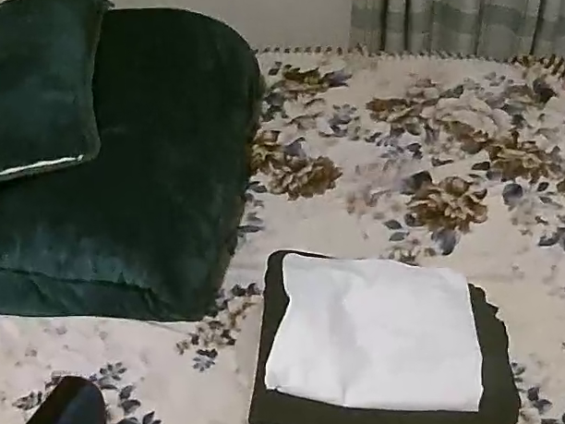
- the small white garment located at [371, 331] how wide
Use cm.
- About 24.6 cm.
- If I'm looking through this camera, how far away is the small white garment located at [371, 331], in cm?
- The small white garment located at [371, 331] sits about 66.6 cm away.
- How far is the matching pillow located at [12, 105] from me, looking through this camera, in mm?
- Around 898 mm.
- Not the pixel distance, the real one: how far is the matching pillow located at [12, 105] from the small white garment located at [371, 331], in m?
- 0.776 m or so.
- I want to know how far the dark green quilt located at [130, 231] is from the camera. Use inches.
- 32.3 in, roughly.
